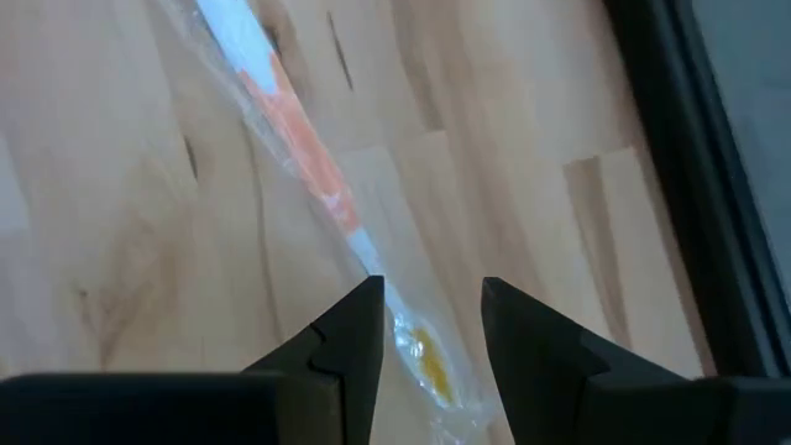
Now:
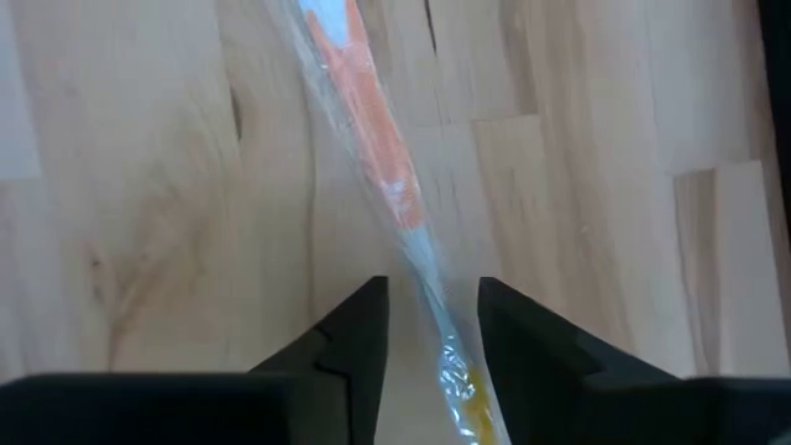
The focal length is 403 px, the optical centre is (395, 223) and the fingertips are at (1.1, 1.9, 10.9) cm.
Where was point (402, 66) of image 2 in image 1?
[325, 103]
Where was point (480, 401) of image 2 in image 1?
[430, 356]
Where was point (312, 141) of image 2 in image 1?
[257, 171]
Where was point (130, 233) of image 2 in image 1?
[110, 265]
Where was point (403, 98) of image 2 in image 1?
[329, 128]
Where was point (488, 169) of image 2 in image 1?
[409, 177]
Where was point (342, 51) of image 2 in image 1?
[273, 97]
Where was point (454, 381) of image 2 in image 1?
[407, 343]
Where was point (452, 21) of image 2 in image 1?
[363, 63]
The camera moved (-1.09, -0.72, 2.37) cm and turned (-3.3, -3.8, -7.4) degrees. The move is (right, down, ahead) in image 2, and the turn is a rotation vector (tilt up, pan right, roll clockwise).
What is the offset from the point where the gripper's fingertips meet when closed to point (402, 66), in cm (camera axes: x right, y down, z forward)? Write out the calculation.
Same point in image 1: (325, 103)
Lens distortion: small
With the camera's turn undone = (325, 103) rotated by (3.3, 3.8, 7.4) degrees = (369, 72)
Shift in x = 369 - 402 = -33 px
Pixels from centre = 369 - 395 = -26 px
Depth = (focal length * move right - pixels from centre * move ahead) / shift = (403 * (-1.09) - (-26) * 2.37) / (-33) = (-439.27 - (-61.62)) / (-33) = -377.65 / (-33) = 11.4 cm
Right of the camera = (x - centre x) * depth / focal length = (402 - 395) * 11.4 / 403 = 0.2 cm
Down from the camera = (y - centre y) * depth / focal length = (66 - 223) * 11.4 / 403 = -4.4 cm
Offset = (right, down, depth) - fingertips = (0.2, -4.4, 11.4) - (1.1, 1.9, 10.9) = (-0.9, -6.3, 0.5) cm
Between the fingers? no
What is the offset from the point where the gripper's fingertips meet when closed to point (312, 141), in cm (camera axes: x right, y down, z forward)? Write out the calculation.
Same point in image 1: (257, 171)
Lens distortion: small
With the camera's turn undone = (257, 171) rotated by (3.3, 3.8, 7.4) degrees = (294, 133)
Shift in x = 294 - 312 = -18 px
Pixels from centre = 294 - 395 = -101 px
Depth = (focal length * move right - pixels from centre * move ahead) / shift = (403 * (-1.09) - (-101) * 2.37) / (-18) = (-439.27 - (-239.37)) / (-18) = -199.9 / (-18) = 11.1 cm
Right of the camera = (x - centre x) * depth / focal length = (312 - 395) * 11.1 / 403 = -2.3 cm
Down from the camera = (y - centre y) * depth / focal length = (141 - 223) * 11.1 / 403 = -2.3 cm
Offset = (right, down, depth) - fingertips = (-2.3, -2.3, 11.1) - (1.1, 1.9, 10.9) = (-3.4, -4.2, 0.2) cm
Between the fingers? no
